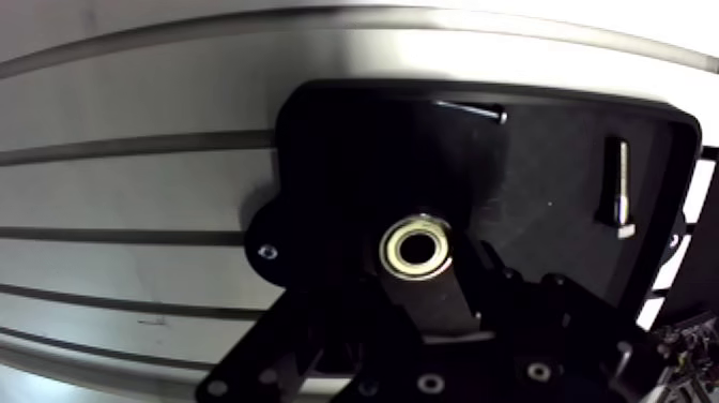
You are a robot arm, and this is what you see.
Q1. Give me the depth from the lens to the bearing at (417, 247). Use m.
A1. The bearing at (417, 247) sits about 0.181 m away.

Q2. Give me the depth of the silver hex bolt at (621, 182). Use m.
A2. The silver hex bolt at (621, 182) sits about 0.160 m away.

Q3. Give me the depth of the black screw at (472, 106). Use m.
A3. The black screw at (472, 106) sits about 0.156 m away.

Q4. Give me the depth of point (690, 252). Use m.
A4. Point (690, 252) sits about 0.194 m away.

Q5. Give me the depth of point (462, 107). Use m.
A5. Point (462, 107) sits about 0.156 m away.

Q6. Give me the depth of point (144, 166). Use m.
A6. Point (144, 166) sits about 0.178 m away.

